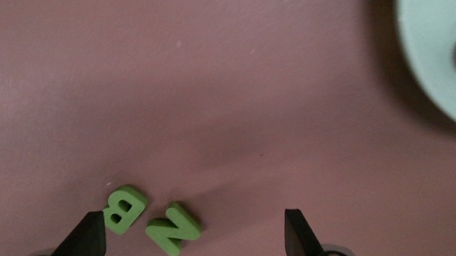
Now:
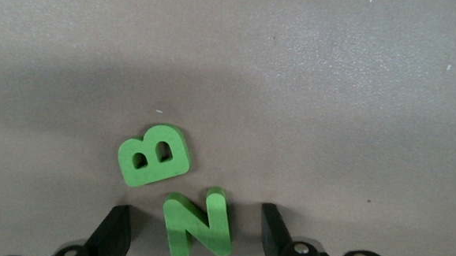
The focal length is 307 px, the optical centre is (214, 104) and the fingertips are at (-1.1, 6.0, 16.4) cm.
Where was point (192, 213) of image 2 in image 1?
[165, 226]
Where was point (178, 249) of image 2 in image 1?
[170, 249]
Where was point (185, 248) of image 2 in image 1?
[174, 246]
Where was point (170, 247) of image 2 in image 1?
[165, 251]
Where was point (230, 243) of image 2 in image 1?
[197, 227]
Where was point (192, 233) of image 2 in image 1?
[172, 236]
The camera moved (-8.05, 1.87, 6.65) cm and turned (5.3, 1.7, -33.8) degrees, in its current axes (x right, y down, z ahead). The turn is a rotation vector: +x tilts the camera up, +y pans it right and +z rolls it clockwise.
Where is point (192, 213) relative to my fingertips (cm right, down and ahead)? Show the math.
Match in image 1: (165, 226)
Lens distortion: small
With the camera's turn undone = (165, 226) rotated by (-5.3, -1.7, 33.8) degrees = (83, 206)
Disparity in x = 83 − 192 = -109 px
Pixels from centre = 83 − 214 = -131 px
Depth = (focal length × move right − pixels from centre × move ahead) / disparity = (307 × (-8.05) − (-131) × 6.65) / (-109) = (-2471.35 − (-871.15)) / (-109) = -1600.2 / (-109) = 14.7 cm
Right of the camera = (x − centre x) × depth / focal length = (192 − 214) × 14.7 / 307 = -1.1 cm
Down from the camera = (y − centre y) × depth / focal length = (213 − 104) × 14.7 / 307 = 5.2 cm
From the fingertips = (right, down, depth) − fingertips = (-1.1, 5.2, 14.7) − (-1.1, 6.0, 16.4) = (0.0, -0.8, -1.7) cm
If I closed now, would that point be between the fingertips? yes
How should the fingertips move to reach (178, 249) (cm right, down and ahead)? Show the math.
Match in image 1: (170, 249)
Lens distortion: small
With the camera's turn undone = (170, 249) rotated by (-5.3, -1.7, 33.8) degrees = (73, 230)
Disparity in x = 73 − 178 = -105 px
Pixels from centre = 73 − 214 = -141 px
Depth = (focal length × move right − pixels from centre × move ahead) / disparity = (307 × (-8.05) − (-141) × 6.65) / (-105) = (-2471.35 − (-937.65)) / (-105) = -1533.7 / (-105) = 14.6 cm
Right of the camera = (x − centre x) × depth / focal length = (178 − 214) × 14.6 / 307 = -1.7 cm
Down from the camera = (y − centre y) × depth / focal length = (249 − 104) × 14.6 / 307 = 6.9 cm
From the fingertips = (right, down, depth) − fingertips = (-1.7, 6.9, 14.6) − (-1.1, 6.0, 16.4) = (-0.6, 0.9, -1.8) cm
If I closed now, would that point be between the fingertips? yes
